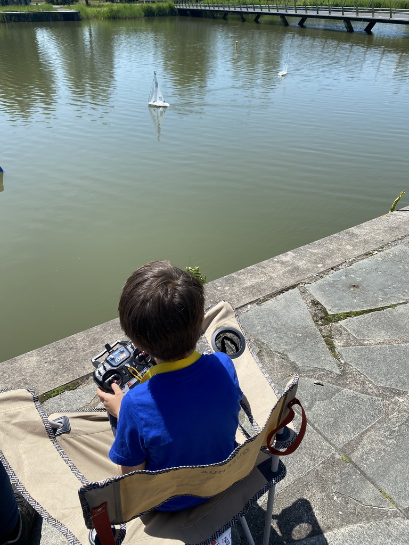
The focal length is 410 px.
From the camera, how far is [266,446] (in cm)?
131

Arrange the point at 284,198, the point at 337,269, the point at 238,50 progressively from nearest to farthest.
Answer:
the point at 337,269 → the point at 284,198 → the point at 238,50

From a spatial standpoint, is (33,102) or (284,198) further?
(33,102)

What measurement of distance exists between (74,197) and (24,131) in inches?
182

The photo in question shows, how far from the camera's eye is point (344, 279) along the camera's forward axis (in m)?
3.38

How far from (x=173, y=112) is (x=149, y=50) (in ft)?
48.6

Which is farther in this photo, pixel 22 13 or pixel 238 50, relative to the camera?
pixel 22 13

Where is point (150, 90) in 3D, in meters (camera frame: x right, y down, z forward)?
(-1.77, -6.01, 13.59)

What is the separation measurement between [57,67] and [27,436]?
840 inches

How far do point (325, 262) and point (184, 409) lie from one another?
9.12 ft

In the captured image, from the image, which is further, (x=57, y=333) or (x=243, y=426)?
(x=57, y=333)

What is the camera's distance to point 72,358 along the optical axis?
2.55m

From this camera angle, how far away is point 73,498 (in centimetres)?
129

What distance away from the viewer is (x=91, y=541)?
3.64 ft

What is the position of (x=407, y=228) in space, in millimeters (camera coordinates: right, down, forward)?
(2119, -464, 4289)

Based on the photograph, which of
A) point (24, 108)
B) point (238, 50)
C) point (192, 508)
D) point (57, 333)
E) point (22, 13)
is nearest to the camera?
point (192, 508)

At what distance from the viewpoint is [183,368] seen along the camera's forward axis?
3.84 ft

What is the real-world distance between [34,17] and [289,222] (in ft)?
149

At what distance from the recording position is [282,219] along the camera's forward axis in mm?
6523

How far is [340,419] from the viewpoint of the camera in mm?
2152

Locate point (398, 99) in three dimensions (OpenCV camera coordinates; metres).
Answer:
(6.59, -5.89, 13.96)

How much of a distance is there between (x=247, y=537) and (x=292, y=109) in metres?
12.9

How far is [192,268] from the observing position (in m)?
4.34
